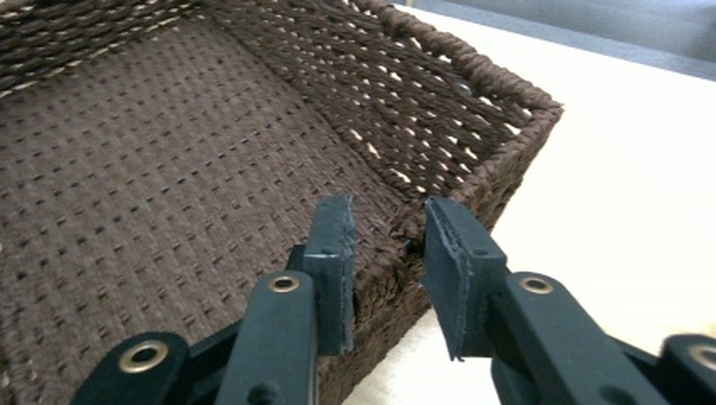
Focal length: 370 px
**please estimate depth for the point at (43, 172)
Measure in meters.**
~0.261m

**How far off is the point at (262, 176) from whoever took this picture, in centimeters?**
~26.5cm

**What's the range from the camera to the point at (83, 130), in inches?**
~11.2in

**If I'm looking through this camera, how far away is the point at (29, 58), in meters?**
~0.302m

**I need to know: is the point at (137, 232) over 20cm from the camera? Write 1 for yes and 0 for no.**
1

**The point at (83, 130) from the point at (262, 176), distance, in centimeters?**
~15.1cm

